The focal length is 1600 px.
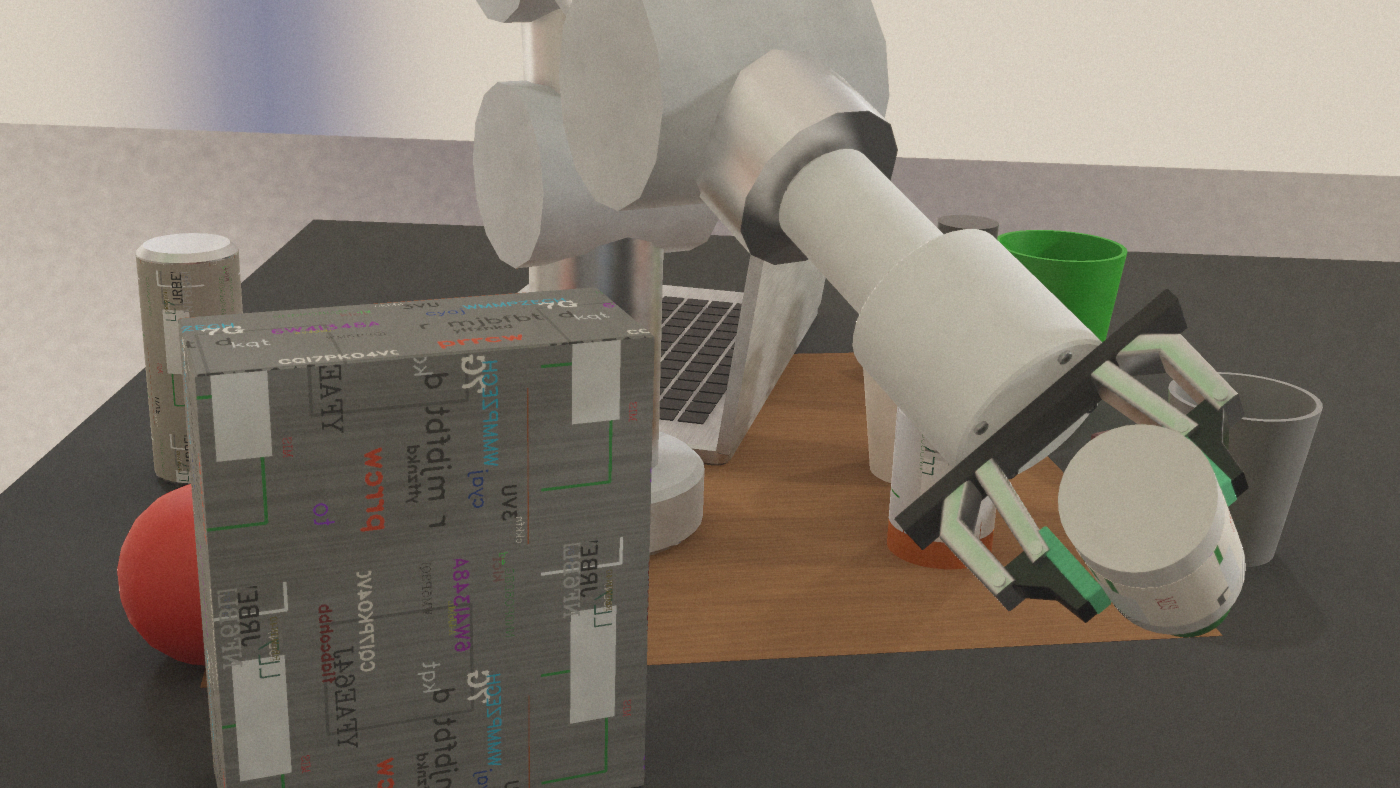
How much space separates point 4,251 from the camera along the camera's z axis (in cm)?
384.7

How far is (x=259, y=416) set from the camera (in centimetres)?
52.1

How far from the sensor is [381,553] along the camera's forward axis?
1.812 feet

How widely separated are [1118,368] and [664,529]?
0.359m

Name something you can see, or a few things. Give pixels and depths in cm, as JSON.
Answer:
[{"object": "bottle", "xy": [1154, 529], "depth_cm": 44.0}]

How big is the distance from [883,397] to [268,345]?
445mm

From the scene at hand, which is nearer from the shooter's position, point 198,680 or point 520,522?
point 520,522

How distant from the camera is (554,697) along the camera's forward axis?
59.7 centimetres

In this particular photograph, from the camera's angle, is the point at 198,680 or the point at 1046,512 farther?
the point at 1046,512

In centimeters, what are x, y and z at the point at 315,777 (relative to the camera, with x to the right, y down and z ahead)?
(-13.7, 13.7, 57.1)

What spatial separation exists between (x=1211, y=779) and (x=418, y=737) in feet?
1.034

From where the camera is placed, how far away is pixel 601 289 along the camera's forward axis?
31.02 inches

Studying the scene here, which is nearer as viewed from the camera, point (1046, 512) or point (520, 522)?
point (520, 522)

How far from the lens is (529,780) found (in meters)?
0.605

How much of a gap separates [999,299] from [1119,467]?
80mm

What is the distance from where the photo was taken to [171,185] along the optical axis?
4.583 meters

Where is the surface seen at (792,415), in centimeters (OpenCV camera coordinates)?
(5.9, 1.4, 102.8)

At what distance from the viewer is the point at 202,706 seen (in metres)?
0.671
